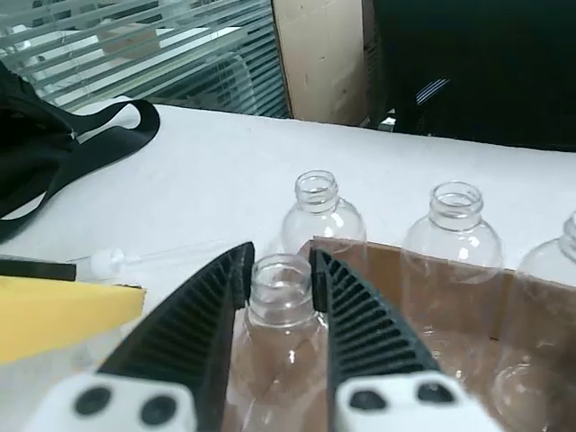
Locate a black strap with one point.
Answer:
(63, 154)

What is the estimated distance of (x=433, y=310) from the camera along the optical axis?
200 mm

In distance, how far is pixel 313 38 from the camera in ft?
4.00

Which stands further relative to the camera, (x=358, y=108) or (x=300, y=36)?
(x=358, y=108)

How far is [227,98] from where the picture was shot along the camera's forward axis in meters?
1.09

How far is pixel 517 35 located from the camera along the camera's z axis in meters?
0.47

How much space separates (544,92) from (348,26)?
3.335ft

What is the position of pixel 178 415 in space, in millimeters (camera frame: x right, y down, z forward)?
(-21, 35, 71)

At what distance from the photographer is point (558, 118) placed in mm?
509

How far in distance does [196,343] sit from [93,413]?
0.03 meters

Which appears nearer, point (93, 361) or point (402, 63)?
point (93, 361)

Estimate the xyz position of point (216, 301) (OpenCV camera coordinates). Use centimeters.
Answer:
(-2.2, 2.3, 10.8)

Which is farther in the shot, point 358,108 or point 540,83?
point 358,108

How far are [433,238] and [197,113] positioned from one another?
53.1 cm

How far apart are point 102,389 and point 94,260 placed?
0.30m

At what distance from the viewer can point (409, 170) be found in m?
0.40

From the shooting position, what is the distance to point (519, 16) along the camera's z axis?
1.484 ft

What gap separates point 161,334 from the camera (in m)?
0.09
